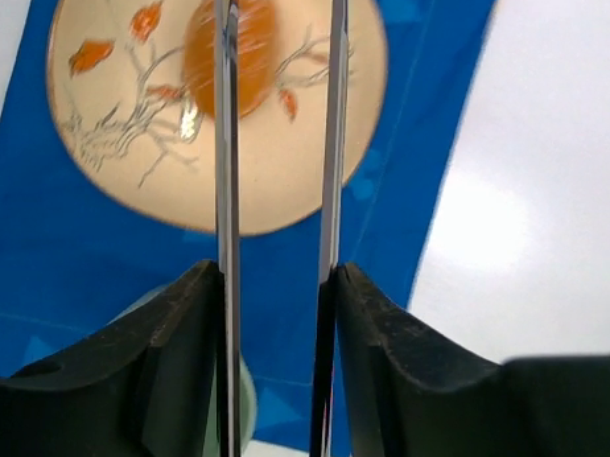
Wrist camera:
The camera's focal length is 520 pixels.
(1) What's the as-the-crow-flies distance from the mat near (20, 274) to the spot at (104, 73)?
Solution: 139 millimeters.
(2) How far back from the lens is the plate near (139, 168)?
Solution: 319 millimeters.
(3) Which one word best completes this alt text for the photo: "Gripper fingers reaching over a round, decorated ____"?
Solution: Plate
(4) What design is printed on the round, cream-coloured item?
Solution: It has a design of greyish branches with orange-red leaves.
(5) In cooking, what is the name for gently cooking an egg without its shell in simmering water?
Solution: Poaching
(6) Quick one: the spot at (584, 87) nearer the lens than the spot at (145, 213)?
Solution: No.
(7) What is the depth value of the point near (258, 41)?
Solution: 320 millimeters.
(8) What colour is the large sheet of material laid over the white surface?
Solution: The sheet of material is blue.
